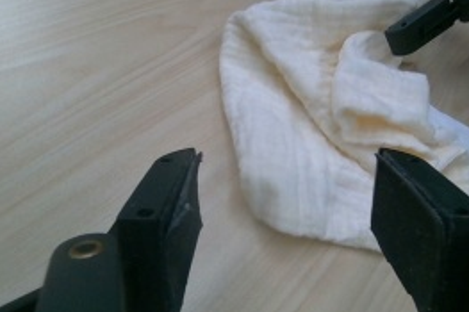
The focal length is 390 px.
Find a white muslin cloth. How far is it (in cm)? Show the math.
Pixel: (323, 104)
Edges: (233, 144), (429, 102)
Size in pixels = √((429 − 233)² + (144 − 102)²) = 200 px
Actual size ≈ 11.5 cm
Distance from the camera = focal length × actual size / size in pixels = 390 × 11.5 / 200 = 22.4 cm
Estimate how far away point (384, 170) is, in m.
0.095
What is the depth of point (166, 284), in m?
0.073
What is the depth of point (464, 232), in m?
0.070
